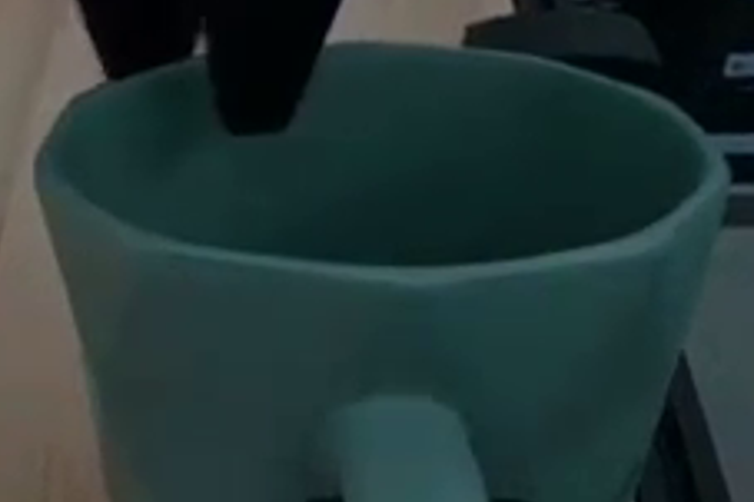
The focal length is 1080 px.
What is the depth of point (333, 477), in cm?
11.6
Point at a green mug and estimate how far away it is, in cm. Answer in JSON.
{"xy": [386, 284], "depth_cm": 11.4}
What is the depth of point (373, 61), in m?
0.175
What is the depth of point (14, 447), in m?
0.242
